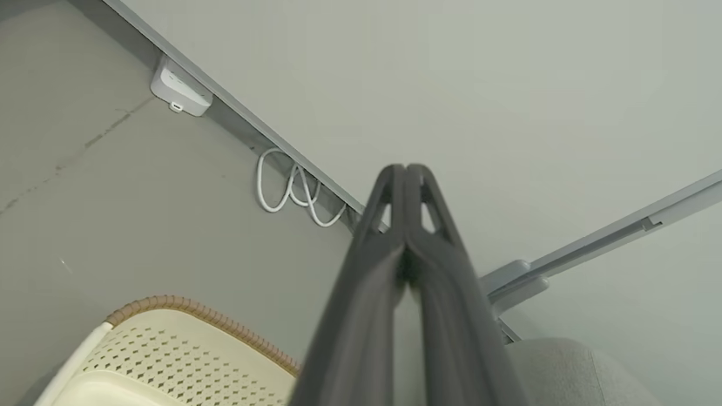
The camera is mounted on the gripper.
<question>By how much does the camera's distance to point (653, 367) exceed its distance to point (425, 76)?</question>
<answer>43 cm.</answer>
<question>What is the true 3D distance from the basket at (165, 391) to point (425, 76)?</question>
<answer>52 cm.</answer>
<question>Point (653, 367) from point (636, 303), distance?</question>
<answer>29 cm.</answer>
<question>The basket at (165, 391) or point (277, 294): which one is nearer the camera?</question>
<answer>The basket at (165, 391).</answer>
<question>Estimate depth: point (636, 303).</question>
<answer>93 cm.</answer>
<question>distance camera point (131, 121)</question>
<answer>66 cm.</answer>
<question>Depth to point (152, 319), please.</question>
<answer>43 cm.</answer>
